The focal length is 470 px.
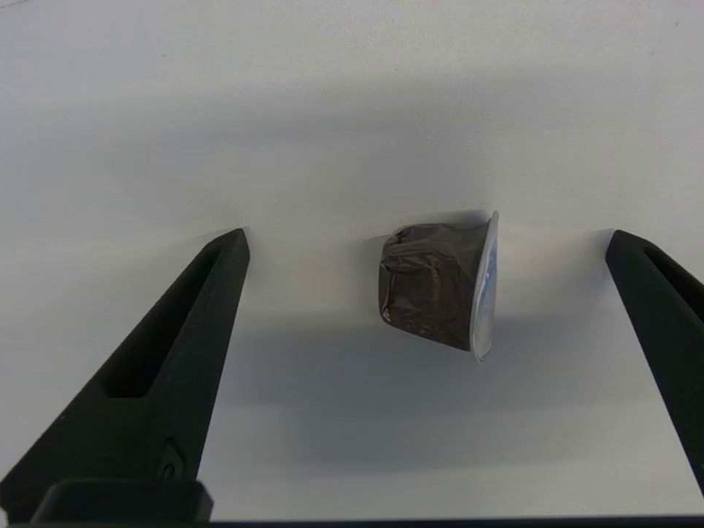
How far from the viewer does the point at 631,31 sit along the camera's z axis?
10.3 cm

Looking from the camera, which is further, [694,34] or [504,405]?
[504,405]

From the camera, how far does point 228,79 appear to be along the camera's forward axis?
11.4 cm

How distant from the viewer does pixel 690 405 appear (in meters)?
0.081

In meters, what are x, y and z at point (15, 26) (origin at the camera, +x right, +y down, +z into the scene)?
(-0.075, -0.053, 0.114)

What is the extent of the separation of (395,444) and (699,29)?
5.35 inches

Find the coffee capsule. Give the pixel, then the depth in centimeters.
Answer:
(440, 286), 10.6 centimeters

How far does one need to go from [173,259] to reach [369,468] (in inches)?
3.38

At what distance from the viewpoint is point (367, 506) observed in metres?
0.153

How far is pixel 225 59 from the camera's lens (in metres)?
0.113

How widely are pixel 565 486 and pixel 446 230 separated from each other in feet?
0.324

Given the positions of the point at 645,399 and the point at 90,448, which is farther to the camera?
the point at 645,399

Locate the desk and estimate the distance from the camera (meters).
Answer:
[391,89], 0.112 meters

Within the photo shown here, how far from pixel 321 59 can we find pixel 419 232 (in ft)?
0.152

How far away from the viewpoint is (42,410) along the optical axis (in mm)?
148

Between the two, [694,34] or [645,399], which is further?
[645,399]

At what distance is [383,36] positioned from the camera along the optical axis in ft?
0.355

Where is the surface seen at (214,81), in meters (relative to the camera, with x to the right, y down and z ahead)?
(-0.032, -0.043, 0.114)

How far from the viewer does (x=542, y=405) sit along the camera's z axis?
0.136m
